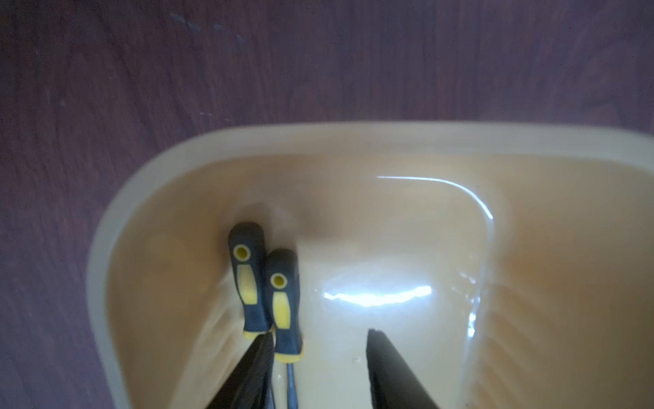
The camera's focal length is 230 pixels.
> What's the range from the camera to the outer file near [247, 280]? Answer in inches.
Approximately 4.5 in.
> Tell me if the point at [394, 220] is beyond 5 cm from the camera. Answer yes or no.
Yes
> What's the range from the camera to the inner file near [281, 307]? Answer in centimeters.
That's 11.7 cm.
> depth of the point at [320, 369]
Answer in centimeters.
Roughly 14.7 cm.
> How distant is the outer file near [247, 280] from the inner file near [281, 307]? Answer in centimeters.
Close to 2.2 cm.
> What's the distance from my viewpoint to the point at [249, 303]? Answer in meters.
Maybe 0.119 m.
